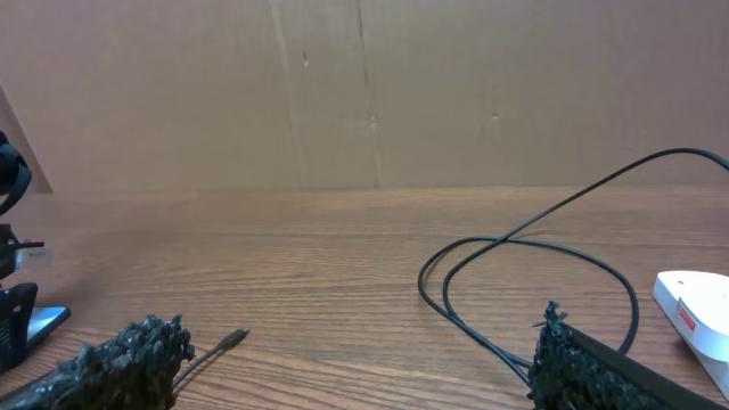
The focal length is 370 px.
Please determine whether the surface at x=460, y=260 is closer to the camera than the surface at x=158, y=223. Write 1 for yes and 0 for no.

1

Judging from the image, how far is the surface at x=158, y=223 from the surface at x=213, y=288?

approximately 10.8 inches

So how far away from us is the surface at x=213, y=288 in this picture?

approximately 17.6 inches

What's the distance between the surface at x=375, y=195 and the surface at x=576, y=215?

approximately 11.9 inches

the surface at x=414, y=243 further than 10 inches from cam
Write 1 for yes and 0 for no.

1

Which one is deeper in the image, the surface at x=375, y=195 or the surface at x=395, y=239?

the surface at x=375, y=195

Find the distance between the surface at x=576, y=215 and the camera.

approximately 19.2 inches

